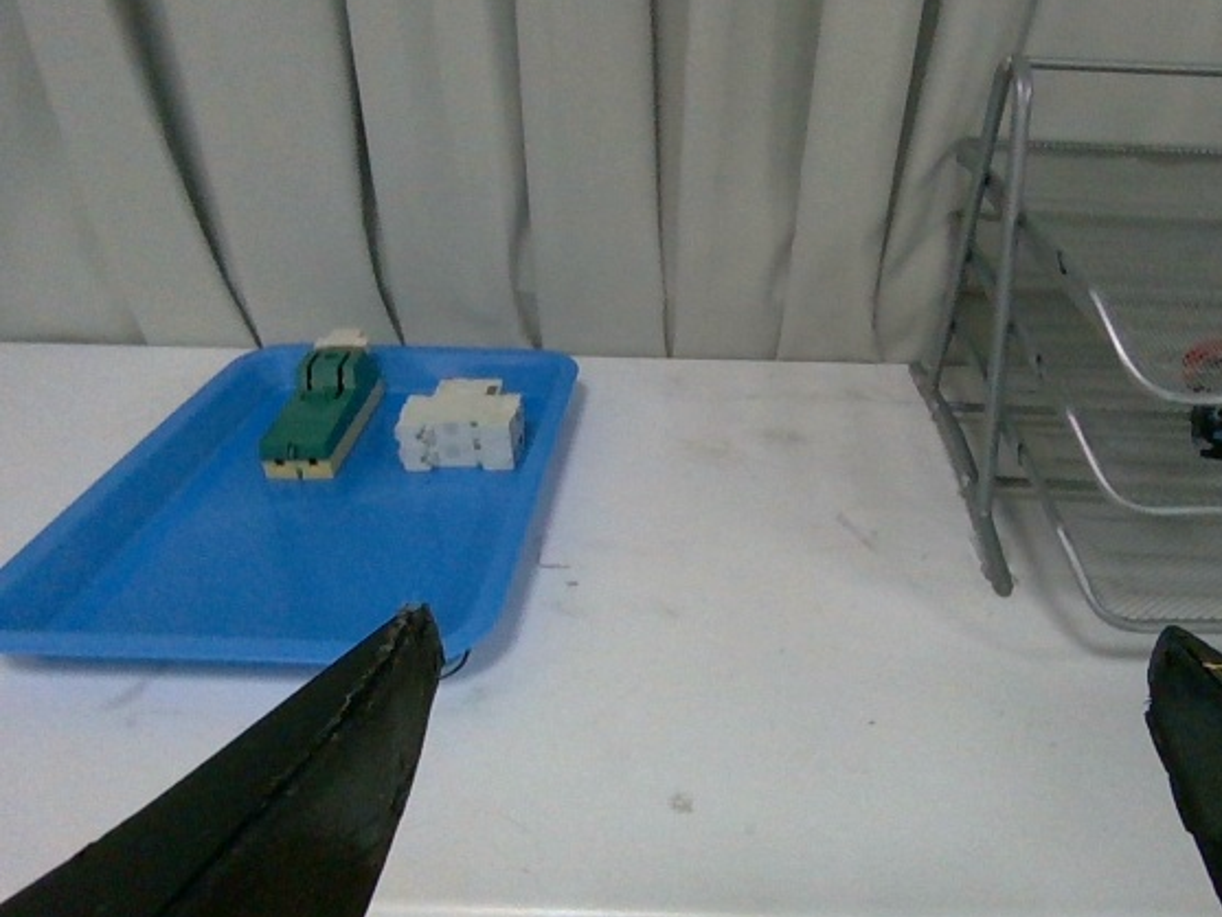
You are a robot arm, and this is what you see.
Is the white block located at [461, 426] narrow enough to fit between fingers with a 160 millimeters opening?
yes
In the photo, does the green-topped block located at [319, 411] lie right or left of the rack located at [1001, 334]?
left
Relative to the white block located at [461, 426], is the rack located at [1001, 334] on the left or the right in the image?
right
